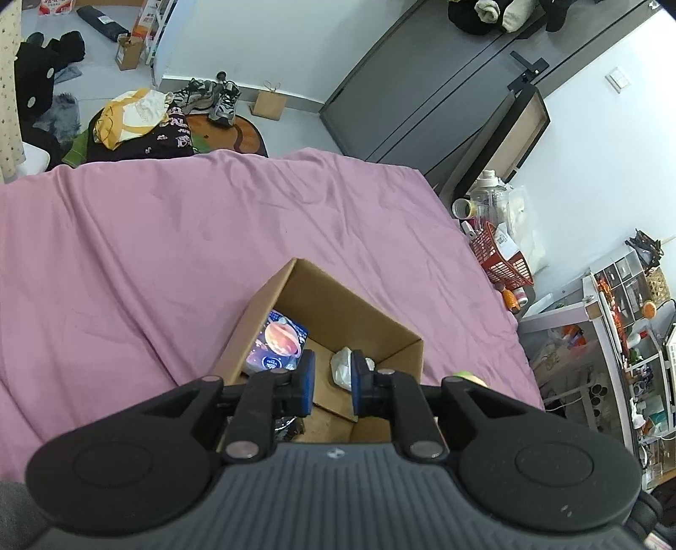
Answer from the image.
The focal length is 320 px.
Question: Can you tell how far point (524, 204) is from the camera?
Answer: 91.6 centimetres

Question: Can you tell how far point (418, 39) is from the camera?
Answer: 102.9 centimetres

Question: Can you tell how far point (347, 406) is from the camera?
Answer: 29.9 centimetres

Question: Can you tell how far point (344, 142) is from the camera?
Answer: 143.4 centimetres

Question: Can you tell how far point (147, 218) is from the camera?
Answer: 27.2 centimetres

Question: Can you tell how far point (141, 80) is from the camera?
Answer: 86.6 centimetres

